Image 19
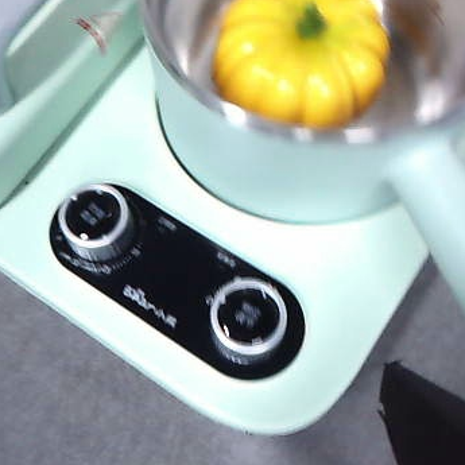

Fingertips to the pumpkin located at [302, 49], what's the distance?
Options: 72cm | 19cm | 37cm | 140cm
19cm
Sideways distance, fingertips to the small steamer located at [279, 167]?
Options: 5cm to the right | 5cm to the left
5cm to the right
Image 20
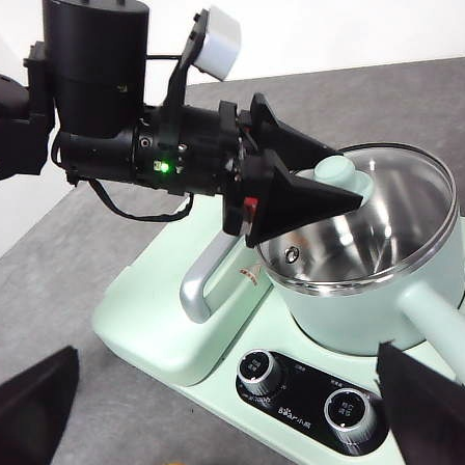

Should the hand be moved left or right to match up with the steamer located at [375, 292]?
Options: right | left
right
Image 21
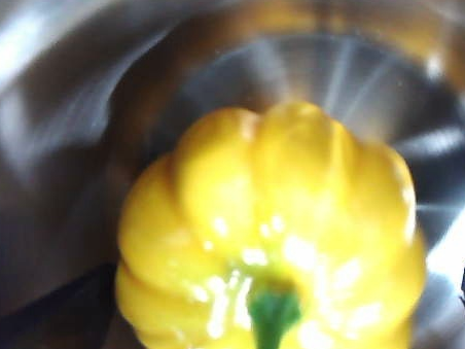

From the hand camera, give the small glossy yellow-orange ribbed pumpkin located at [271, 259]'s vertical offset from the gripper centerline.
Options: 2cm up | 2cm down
2cm up
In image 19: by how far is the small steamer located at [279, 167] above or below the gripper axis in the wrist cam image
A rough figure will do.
1cm up.
